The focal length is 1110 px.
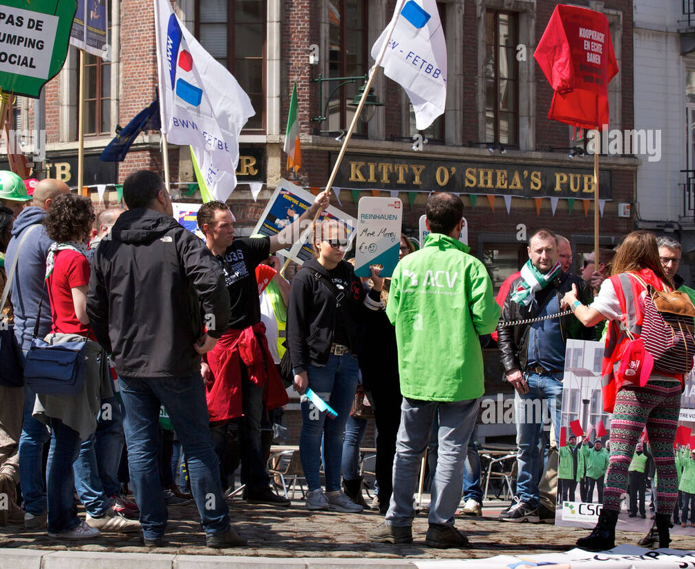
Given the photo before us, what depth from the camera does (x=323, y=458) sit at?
8.23 metres

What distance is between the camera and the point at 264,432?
28.7ft

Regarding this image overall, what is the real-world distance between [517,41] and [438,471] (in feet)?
52.7

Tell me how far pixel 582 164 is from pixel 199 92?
44.3 feet

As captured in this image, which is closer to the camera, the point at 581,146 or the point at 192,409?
the point at 192,409

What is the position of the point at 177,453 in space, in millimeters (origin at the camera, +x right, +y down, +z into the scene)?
(-1289, 1284, 8403)

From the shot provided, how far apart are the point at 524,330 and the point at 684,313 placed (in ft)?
5.16

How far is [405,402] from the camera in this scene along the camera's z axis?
6.58m

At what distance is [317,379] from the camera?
7826 millimetres

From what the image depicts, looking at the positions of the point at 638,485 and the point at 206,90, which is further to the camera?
the point at 206,90

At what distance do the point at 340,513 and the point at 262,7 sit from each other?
12.8 metres

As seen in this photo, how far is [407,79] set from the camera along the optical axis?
8.68 meters

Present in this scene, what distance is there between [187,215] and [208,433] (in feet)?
14.8

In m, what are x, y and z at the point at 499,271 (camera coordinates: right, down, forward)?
(2.83, -0.25, 20.67)

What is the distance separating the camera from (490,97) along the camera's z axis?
20.9 meters

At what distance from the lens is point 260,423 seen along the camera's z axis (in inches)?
324

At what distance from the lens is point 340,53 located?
1922cm

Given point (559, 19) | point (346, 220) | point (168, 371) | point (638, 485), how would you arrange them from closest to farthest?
point (168, 371) → point (638, 485) → point (346, 220) → point (559, 19)

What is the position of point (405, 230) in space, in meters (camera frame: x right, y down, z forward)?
(0.59, -0.56, 11.34)

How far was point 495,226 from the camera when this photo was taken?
20.6m

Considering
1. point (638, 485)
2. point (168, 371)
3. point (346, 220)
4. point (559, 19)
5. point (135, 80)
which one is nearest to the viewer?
point (168, 371)

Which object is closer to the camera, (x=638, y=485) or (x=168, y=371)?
(x=168, y=371)

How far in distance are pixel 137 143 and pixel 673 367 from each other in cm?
1362
